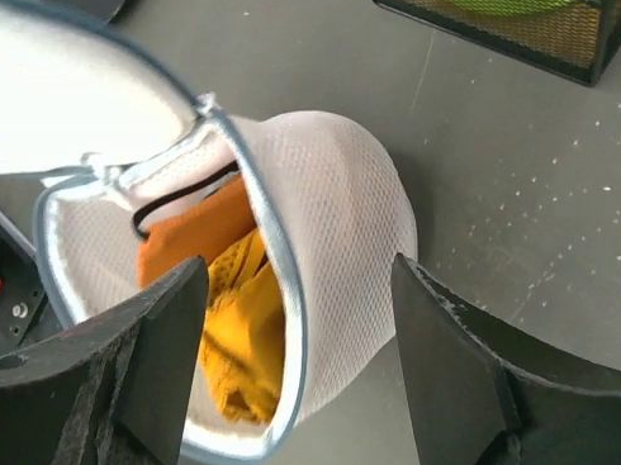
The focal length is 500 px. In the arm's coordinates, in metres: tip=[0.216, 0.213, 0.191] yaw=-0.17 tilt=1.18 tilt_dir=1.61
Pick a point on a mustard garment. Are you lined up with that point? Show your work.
Mustard garment: pixel (242, 337)
Where the gripper would land if lowered straight down: (433, 298)
Error right in the picture ~ -0.051 m
Error up in the picture ~ -0.022 m
Picture right, in the arm's axes = (cos(yaw), sin(yaw)) = (cos(-0.17), sin(-0.17)) = (0.986, -0.169)
Picture up, in the arm's axes = (-sin(yaw), cos(yaw)) = (0.169, 0.986)
Move = error right * picture right + error up * picture up = -0.051 * (0.986, -0.169) + (-0.022) * (0.169, 0.986) = (-0.054, -0.013) m
Goal = tip + move = (0.216, 0.213) + (-0.054, -0.013) = (0.162, 0.200) m
Length of the move = sqrt((-0.054)**2 + (-0.013)**2) = 0.056 m
Lined up (within 0.02 m)? 0.056 >= 0.02, so no
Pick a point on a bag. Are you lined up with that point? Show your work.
Bag: pixel (318, 188)
Where the gripper would land if lowered straight down: (433, 298)
Error right in the picture ~ -0.019 m
Error up in the picture ~ 0.040 m
Picture right, in the arm's axes = (cos(yaw), sin(yaw)) = (cos(-0.17), sin(-0.17)) = (0.986, -0.169)
Picture up, in the arm's axes = (-sin(yaw), cos(yaw)) = (0.169, 0.986)
Move = error right * picture right + error up * picture up = -0.019 * (0.986, -0.169) + 0.040 * (0.169, 0.986) = (-0.012, 0.043) m
Goal = tip + move = (0.216, 0.213) + (-0.012, 0.043) = (0.204, 0.256) m
Length of the move = sqrt((-0.012)**2 + 0.043**2) = 0.045 m
Lined up (within 0.02 m)? 0.045 >= 0.02, so no
